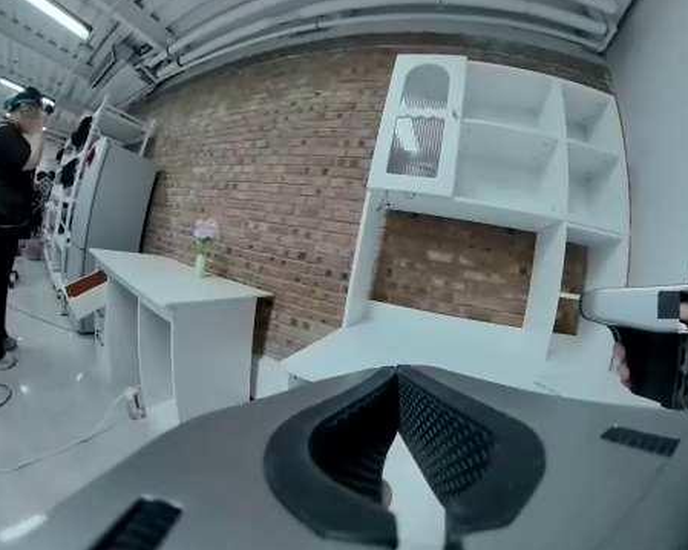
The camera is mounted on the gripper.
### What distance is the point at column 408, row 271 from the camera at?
Around 103.8 cm.

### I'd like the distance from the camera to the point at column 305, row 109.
I'd estimate 125.1 cm.

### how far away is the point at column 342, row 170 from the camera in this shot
Its depth is about 115.7 cm.

